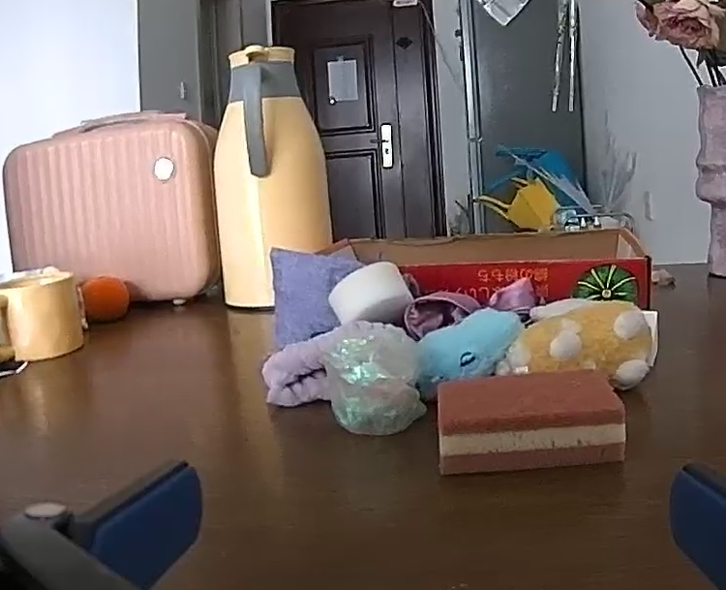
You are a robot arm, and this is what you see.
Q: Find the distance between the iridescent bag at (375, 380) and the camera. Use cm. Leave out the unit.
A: 42.9
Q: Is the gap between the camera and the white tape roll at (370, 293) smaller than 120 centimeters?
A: yes
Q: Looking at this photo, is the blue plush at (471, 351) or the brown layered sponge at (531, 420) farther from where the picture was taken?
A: blue plush
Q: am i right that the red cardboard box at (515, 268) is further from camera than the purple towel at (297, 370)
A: yes
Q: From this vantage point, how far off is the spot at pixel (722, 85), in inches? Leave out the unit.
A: 30.1
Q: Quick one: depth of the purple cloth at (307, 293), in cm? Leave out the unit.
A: 60.9
